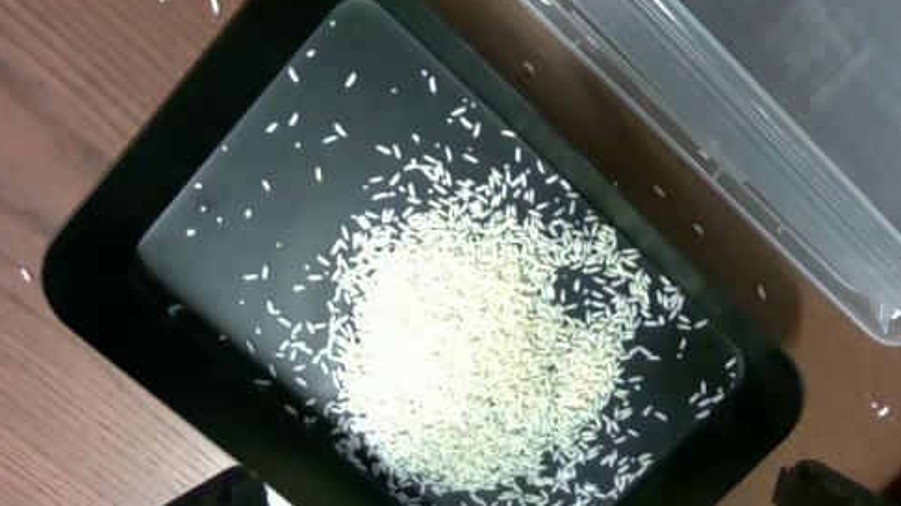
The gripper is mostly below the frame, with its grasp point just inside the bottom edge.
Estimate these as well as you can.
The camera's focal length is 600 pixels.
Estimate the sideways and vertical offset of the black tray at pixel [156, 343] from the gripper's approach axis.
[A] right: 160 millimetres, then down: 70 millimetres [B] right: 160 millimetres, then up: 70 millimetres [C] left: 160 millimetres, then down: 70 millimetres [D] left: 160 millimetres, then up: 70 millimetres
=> C
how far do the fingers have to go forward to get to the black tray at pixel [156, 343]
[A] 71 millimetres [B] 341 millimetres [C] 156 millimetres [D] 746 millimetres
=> C
